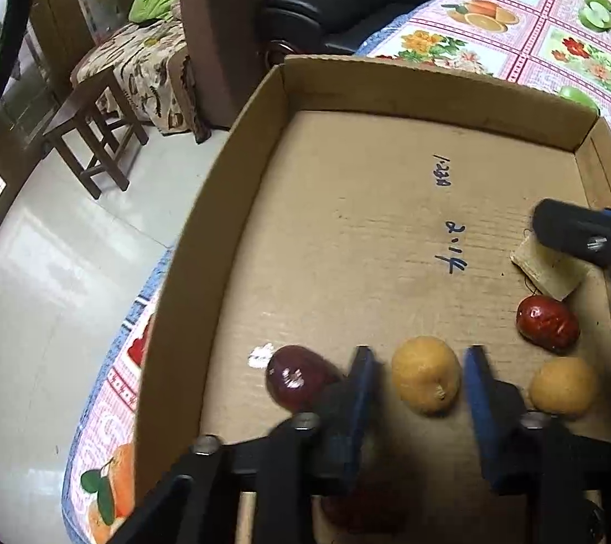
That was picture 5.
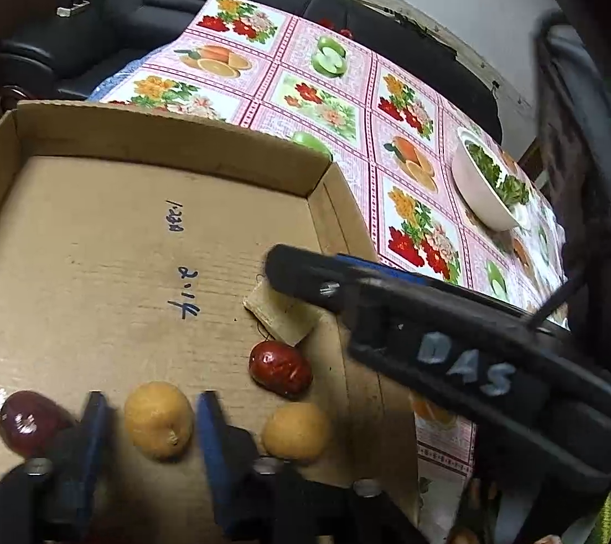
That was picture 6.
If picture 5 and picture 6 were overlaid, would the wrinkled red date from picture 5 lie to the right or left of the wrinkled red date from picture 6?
right

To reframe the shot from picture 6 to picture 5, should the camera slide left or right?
left

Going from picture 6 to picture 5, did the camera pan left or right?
left

